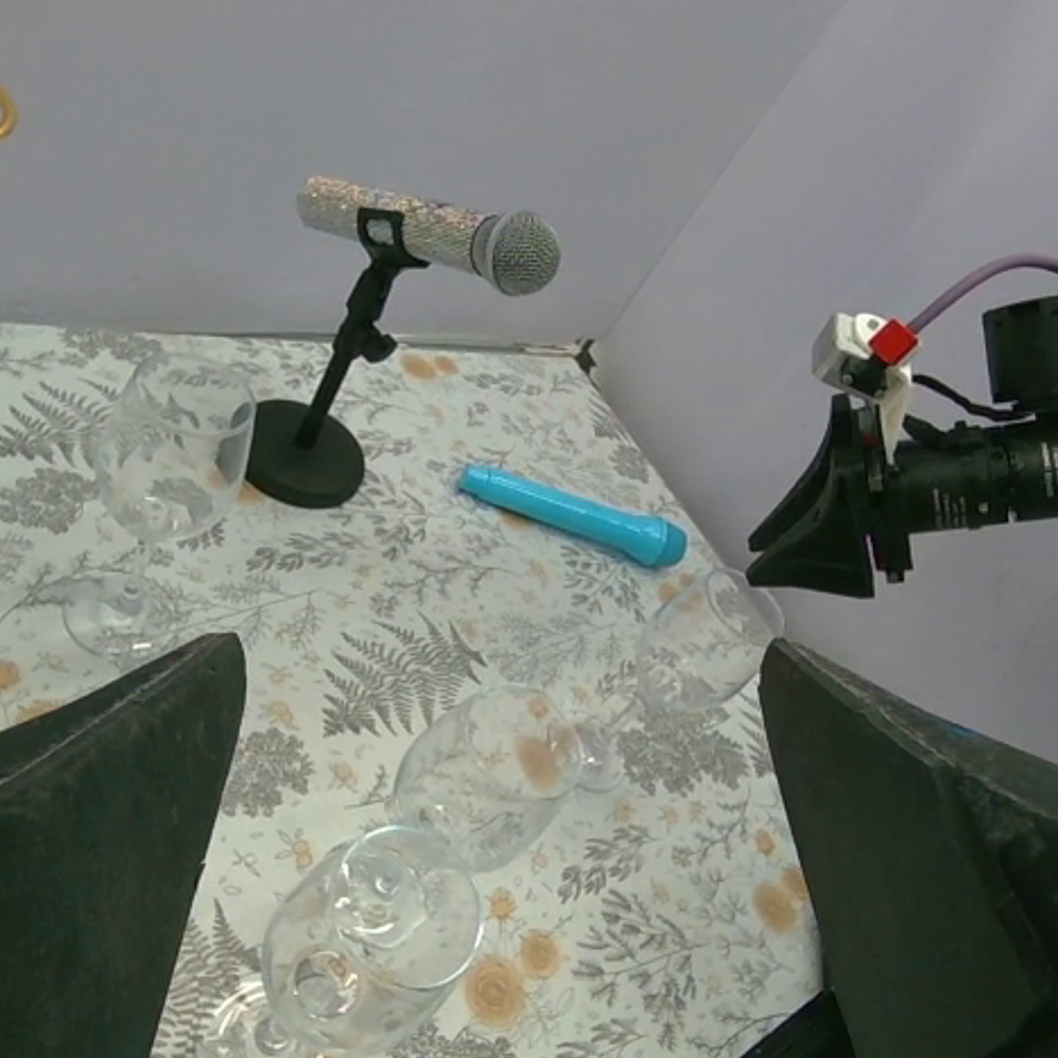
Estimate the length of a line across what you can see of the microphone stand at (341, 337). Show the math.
True size ≈ 23.9 cm
Opposite edges: (291, 505), (379, 210)
Size in pixels = √((379 − 291)² + (505 − 210)²) = 308 px
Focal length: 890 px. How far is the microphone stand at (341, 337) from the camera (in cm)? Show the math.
Depth = focal length × true size ÷ size in pixels = 890 × 23.9 ÷ 308 = 69.1 cm
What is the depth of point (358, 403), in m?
0.838
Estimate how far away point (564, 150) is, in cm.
87.0
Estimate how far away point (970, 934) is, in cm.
8.2
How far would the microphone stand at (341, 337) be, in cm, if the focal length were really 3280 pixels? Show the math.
Depth = focal length × true size ÷ size in pixels = 3280 × 23.9 ÷ 308 = 254.5 cm
